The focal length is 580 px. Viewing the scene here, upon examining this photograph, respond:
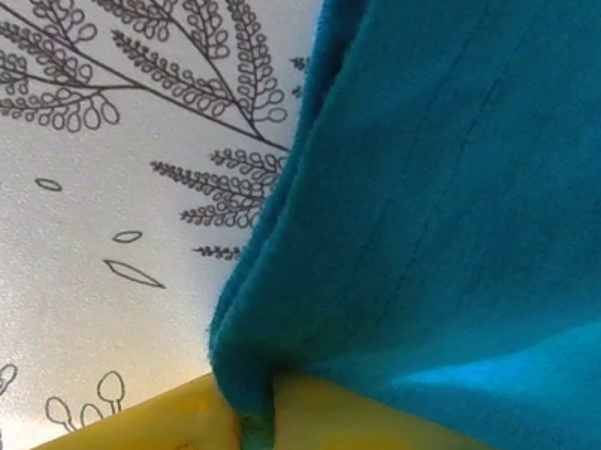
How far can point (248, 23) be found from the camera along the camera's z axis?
6.8 centimetres

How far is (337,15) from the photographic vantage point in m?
0.070

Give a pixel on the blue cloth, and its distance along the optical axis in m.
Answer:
(512,127), 0.080 m

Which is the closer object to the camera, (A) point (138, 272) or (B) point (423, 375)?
(A) point (138, 272)

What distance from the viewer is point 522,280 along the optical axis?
90 millimetres

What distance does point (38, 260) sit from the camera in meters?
0.077

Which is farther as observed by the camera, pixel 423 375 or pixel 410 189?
pixel 423 375

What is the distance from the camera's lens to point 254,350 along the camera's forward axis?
0.087 m

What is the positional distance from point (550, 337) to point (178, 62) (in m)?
0.076

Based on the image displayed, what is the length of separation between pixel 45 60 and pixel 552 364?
0.310 feet

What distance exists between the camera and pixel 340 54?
0.236 feet

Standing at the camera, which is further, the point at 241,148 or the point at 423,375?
the point at 423,375

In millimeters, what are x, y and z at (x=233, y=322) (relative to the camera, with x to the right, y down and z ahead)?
(-10, 14, 85)

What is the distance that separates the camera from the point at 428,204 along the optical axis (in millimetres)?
82

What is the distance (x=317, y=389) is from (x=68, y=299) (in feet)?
0.123

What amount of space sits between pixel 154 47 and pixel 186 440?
48mm

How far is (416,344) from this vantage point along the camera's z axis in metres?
0.092

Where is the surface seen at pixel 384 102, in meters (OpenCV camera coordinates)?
(0.011, -0.016, 0.074)
